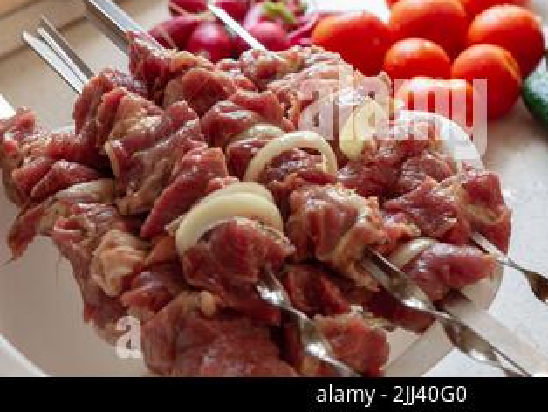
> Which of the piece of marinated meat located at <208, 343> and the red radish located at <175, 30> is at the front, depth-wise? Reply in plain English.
Between the piece of marinated meat located at <208, 343> and the red radish located at <175, 30>, the one more in the foreground is the piece of marinated meat.
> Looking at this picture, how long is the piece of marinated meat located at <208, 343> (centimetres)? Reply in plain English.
The overall length of the piece of marinated meat located at <208, 343> works out to 8cm.
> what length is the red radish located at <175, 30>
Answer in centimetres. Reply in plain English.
Measured end to end, the red radish located at <175, 30> is approximately 3cm.
